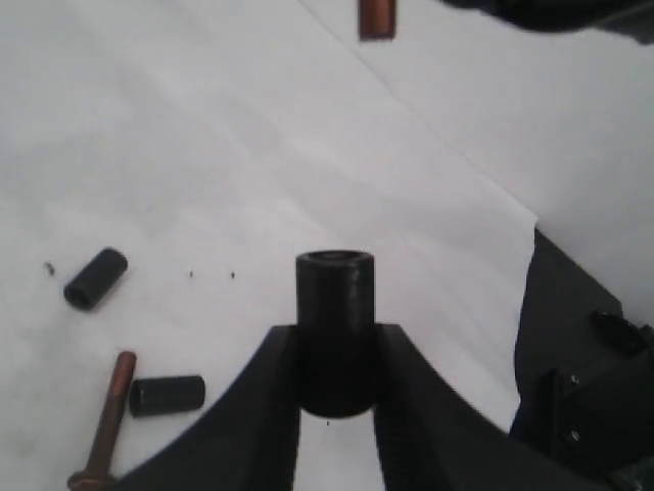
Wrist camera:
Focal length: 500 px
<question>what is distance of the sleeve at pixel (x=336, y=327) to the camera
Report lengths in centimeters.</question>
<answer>10.6 cm</answer>
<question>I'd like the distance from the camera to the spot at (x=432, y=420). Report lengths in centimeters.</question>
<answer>7.6 cm</answer>
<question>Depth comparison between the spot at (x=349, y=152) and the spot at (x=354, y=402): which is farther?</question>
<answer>the spot at (x=349, y=152)</answer>
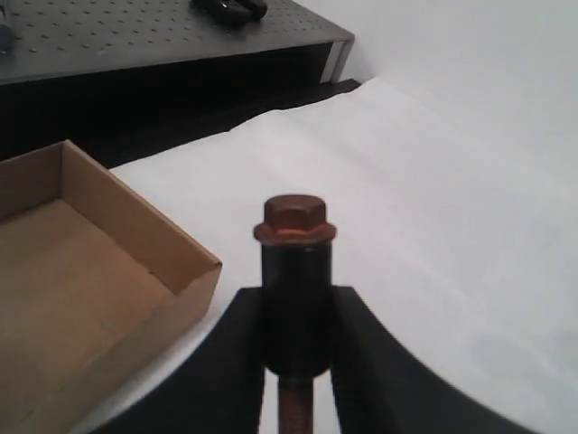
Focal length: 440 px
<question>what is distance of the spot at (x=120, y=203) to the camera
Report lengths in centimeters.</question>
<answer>29.7 cm</answer>
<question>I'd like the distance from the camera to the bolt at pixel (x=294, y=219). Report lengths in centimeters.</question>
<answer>10.3 cm</answer>
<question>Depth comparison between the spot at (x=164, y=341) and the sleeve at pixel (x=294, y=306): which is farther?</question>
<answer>the spot at (x=164, y=341)</answer>
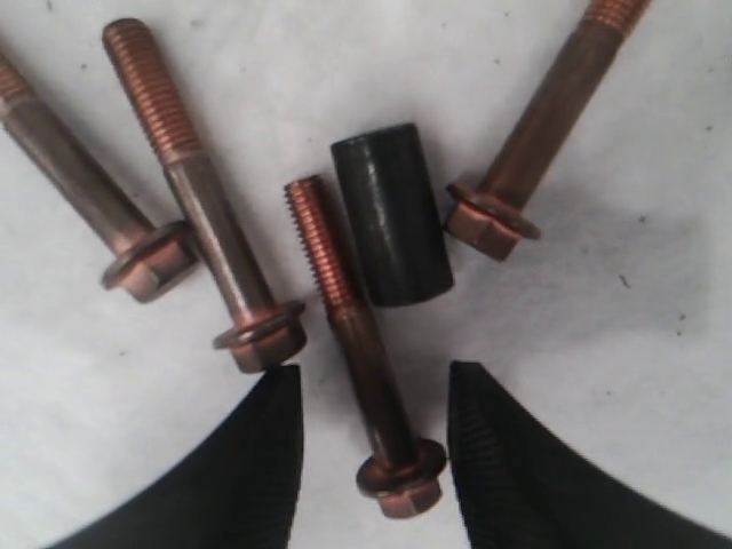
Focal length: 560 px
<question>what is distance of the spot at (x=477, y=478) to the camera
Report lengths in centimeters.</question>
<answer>9.4 cm</answer>
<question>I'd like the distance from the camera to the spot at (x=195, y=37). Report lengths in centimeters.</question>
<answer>11.8 cm</answer>
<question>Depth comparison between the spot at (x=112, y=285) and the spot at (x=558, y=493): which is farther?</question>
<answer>the spot at (x=112, y=285)</answer>
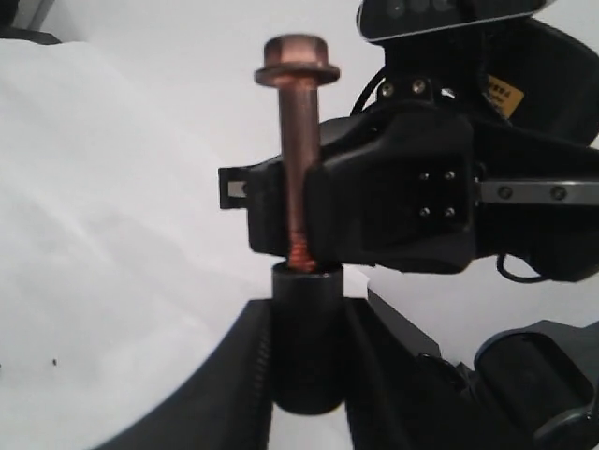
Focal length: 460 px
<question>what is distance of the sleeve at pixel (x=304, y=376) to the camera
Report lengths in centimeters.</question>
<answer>10.2 cm</answer>
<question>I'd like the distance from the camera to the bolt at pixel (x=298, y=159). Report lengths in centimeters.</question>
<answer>10.6 cm</answer>
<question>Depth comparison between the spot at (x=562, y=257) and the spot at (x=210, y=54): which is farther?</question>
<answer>the spot at (x=210, y=54)</answer>
